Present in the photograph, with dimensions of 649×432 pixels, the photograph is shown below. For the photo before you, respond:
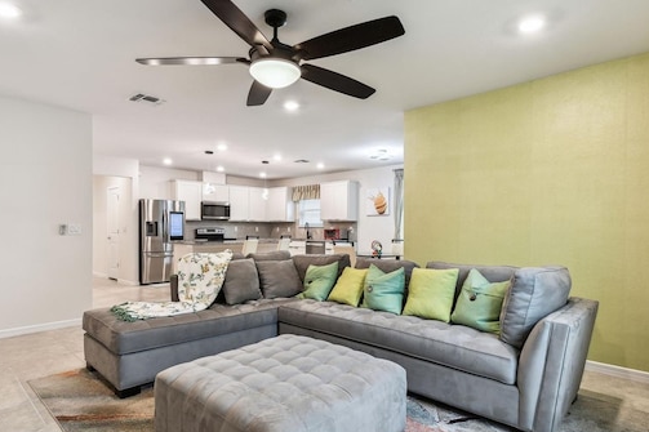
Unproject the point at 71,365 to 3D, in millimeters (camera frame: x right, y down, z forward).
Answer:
(-2160, 1279, 3160)

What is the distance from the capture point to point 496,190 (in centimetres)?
390

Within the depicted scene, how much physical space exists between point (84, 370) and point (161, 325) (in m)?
0.93

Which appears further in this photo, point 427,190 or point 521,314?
point 427,190

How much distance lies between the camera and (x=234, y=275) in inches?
140

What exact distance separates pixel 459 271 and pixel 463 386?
96cm

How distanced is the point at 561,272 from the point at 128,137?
5.80 meters

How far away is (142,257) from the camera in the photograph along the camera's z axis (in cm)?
762

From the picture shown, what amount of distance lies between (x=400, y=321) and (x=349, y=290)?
2.57ft

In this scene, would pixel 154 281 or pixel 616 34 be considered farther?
pixel 154 281

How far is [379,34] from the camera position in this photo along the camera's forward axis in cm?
214

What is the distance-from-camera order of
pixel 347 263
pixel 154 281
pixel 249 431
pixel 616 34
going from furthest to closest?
1. pixel 154 281
2. pixel 347 263
3. pixel 616 34
4. pixel 249 431

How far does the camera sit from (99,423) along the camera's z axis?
2.22m

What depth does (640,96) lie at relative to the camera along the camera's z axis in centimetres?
312

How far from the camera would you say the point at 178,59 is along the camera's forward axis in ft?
7.87

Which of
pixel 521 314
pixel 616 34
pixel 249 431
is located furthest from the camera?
pixel 616 34

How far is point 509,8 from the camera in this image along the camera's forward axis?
247cm

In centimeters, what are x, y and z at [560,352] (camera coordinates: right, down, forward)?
(127, 74, 202)

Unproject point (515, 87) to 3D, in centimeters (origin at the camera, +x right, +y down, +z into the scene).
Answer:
(189, -128, 377)

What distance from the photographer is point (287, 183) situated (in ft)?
33.7

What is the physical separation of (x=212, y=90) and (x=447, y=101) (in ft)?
8.38

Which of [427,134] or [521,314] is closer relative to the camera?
[521,314]

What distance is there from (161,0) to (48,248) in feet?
11.3
